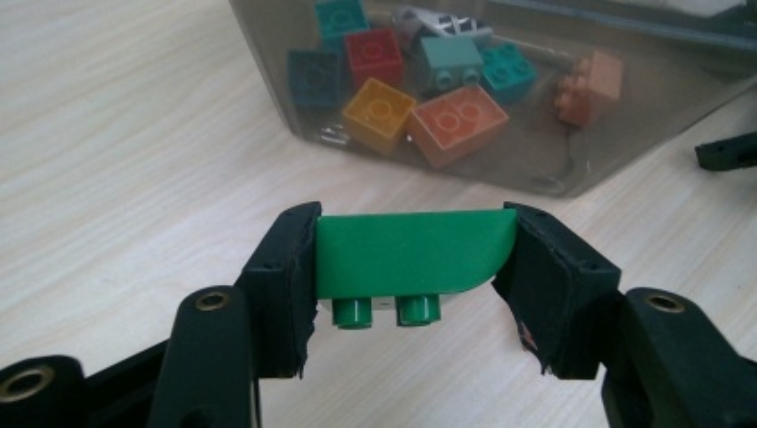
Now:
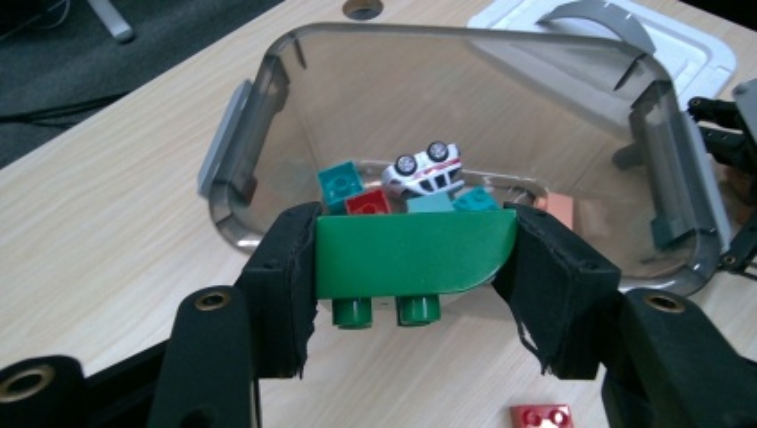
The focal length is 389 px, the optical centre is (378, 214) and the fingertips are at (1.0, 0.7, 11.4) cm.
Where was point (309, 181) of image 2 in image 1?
[304, 10]
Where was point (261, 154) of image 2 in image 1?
out of view
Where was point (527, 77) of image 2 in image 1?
out of view
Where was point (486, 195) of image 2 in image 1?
[516, 52]
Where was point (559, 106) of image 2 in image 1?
out of view
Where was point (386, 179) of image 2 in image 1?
[399, 10]
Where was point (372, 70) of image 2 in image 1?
out of view
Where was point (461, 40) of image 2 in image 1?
out of view
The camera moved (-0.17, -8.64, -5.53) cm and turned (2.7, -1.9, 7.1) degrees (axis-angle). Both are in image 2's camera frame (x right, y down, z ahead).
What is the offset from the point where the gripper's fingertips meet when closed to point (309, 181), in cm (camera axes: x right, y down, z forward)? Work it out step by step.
Same point in image 1: (304, 10)
Lens distortion: small
Without the rotation = (304, 10) rotated by (-2.7, 1.9, -7.1) degrees = (296, 44)
Shift in y = 44 - 181 = -137 px
Pixels from centre = 44 - 214 = -170 px
Depth = (focal length · move down - pixels from centre · move ahead) / shift = (389 · (-8.64) - (-170) · (-5.53)) / (-137) = (-3360.96 - 940.1) / (-137) = -4301.06 / (-137) = 31.4 cm
Right of the camera = (x - centre x) · depth / focal length = (309 - 378) · 31.4 / 389 = -5.6 cm
Down from the camera = (y - centre y) · depth / focal length = (181 - 214) · 31.4 / 389 = -2.7 cm
From the fingertips = (right, down, depth) - fingertips = (-5.6, -2.7, 31.4) - (1.0, 0.7, 11.4) = (-6.6, -3.4, 20.0) cm
Would closing now pinch that exact spot? no
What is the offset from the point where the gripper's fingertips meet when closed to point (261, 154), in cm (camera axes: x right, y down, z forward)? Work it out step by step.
Same point in image 1: out of view, so can't triangulate
Depth ≈ 23.3 cm
Right of the camera = (x - centre x) · depth / focal length = (261 - 378) · 23.3 / 389 = -7.0 cm
Down from the camera = (y - centre y) · depth / focal length = (154 - 214) · 23.3 / 389 = -3.6 cm
From the fingertips = (right, down, depth) - fingertips = (-7.0, -3.6, 23.3) - (1.0, 0.7, 11.4) = (-8.0, -4.3, 11.9) cm
Would closing now pinch that exact spot? no
